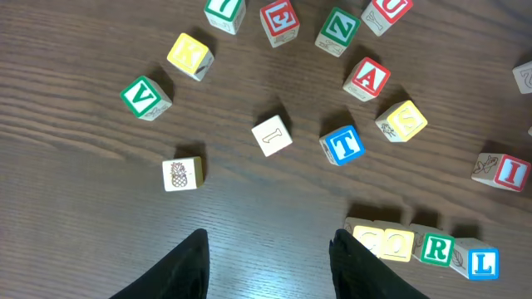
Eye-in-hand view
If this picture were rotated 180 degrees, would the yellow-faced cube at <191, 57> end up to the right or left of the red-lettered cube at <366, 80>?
right
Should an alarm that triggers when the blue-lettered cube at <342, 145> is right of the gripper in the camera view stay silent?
no
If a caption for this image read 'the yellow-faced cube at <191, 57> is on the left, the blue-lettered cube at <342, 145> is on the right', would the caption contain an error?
no
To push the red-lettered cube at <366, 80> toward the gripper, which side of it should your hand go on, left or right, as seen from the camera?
right
